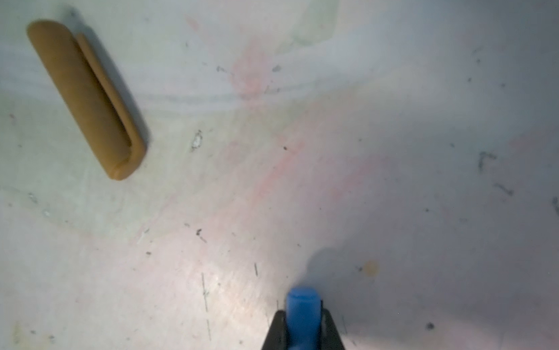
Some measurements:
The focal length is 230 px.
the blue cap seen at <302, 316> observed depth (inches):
3.1
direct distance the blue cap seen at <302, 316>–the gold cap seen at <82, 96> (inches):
4.4
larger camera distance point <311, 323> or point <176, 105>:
point <176, 105>
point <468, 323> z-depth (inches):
3.1
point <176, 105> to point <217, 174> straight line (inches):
1.2
